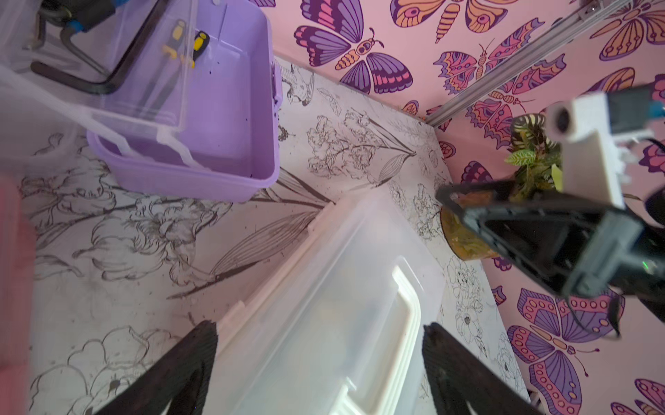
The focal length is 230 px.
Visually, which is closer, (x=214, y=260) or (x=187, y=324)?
(x=187, y=324)

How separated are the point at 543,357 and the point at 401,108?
68.1cm

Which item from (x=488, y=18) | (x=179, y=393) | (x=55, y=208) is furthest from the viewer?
(x=488, y=18)

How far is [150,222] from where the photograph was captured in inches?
9.34

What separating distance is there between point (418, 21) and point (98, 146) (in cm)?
55.7

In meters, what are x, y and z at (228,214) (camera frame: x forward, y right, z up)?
(0.284, -0.114, -0.012)

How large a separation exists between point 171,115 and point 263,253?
6.71 inches

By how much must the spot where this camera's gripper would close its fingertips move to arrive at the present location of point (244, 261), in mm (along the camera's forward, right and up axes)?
(181, -92, -15)

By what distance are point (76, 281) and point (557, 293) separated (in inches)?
14.59

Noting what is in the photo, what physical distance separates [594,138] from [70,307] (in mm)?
426

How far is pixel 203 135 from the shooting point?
0.300 meters

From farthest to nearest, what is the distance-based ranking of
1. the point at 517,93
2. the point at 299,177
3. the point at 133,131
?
the point at 517,93 → the point at 299,177 → the point at 133,131

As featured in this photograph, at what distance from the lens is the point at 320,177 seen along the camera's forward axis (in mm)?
392

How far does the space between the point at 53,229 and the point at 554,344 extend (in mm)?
873

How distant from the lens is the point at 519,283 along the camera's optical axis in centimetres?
58.3

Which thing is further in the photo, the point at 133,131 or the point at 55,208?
the point at 55,208

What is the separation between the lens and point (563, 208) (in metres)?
0.156

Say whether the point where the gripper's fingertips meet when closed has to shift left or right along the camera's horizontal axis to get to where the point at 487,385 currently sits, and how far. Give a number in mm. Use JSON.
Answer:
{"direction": "right", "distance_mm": 46}

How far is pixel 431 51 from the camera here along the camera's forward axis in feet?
1.765

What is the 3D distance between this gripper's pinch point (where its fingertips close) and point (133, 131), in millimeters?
192

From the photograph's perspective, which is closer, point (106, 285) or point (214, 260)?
point (106, 285)

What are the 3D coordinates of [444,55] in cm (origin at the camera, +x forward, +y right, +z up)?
(55.6, 29.4, 33.1)

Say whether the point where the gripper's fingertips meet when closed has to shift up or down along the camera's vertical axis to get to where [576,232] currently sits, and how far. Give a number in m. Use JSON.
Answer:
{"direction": "up", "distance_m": 0.032}

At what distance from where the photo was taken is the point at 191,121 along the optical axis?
0.297m

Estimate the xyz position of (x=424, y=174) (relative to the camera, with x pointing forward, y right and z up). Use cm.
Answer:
(60.4, 26.5, 7.0)

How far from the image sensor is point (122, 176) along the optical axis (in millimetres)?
206

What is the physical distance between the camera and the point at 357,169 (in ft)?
1.494
